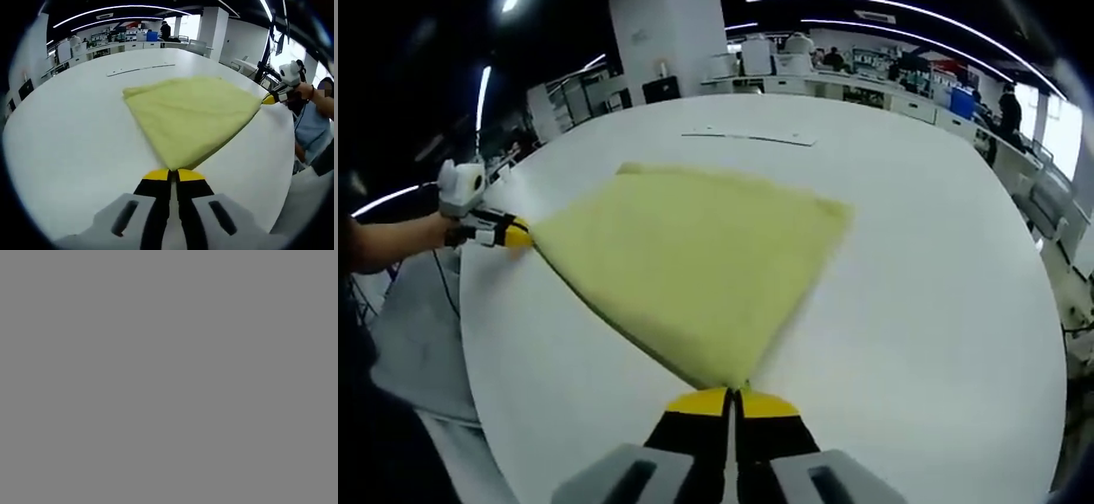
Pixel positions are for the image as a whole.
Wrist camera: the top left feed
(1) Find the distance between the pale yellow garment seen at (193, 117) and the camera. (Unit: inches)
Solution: approximately 7.6 inches
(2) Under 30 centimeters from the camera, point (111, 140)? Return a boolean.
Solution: true
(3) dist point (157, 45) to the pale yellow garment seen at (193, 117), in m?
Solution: approximately 2.466 meters
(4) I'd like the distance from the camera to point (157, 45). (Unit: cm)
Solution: approximately 197.3 centimeters
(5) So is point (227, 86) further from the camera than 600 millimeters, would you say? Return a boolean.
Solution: false
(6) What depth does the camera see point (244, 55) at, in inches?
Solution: approximately 126.3 inches
